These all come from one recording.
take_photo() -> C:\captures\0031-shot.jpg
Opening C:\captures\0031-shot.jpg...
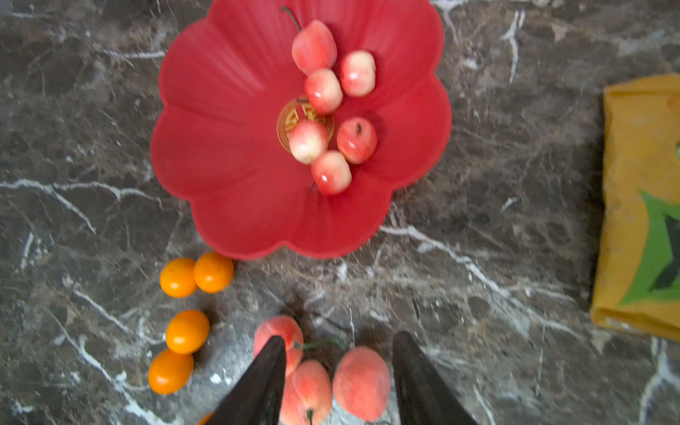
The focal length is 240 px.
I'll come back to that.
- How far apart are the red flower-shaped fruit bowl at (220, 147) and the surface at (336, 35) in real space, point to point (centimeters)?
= 15.4
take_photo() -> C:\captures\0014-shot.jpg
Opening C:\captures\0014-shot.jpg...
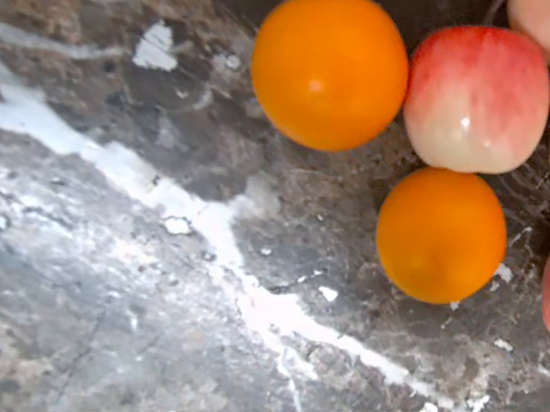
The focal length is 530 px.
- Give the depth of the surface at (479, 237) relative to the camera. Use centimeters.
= 12.1
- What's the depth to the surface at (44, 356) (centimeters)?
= 15.9
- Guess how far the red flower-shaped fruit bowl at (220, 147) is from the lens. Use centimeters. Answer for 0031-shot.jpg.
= 23.7
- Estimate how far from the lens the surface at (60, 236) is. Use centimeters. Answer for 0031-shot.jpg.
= 27.1
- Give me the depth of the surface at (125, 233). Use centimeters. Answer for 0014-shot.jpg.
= 14.9
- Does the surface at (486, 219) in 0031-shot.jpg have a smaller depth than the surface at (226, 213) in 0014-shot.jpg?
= no
